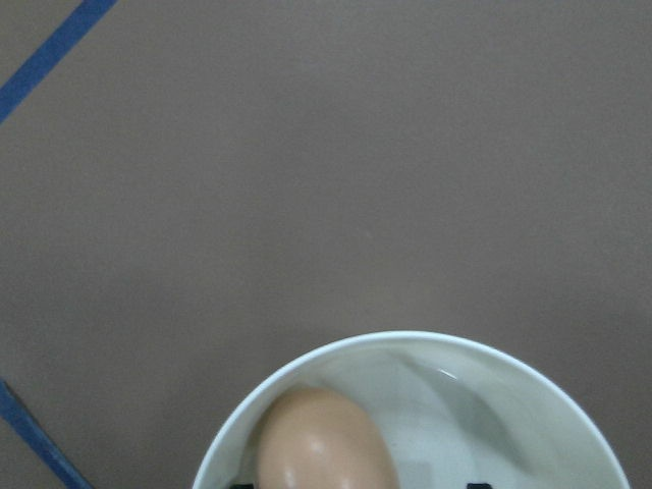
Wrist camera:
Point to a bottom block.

I don't see any bottom block in this image.

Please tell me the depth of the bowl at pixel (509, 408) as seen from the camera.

Looking through the camera, the bowl at pixel (509, 408) is about 6.2 inches away.

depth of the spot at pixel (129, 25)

The spot at pixel (129, 25) sits 7.1 inches from the camera.

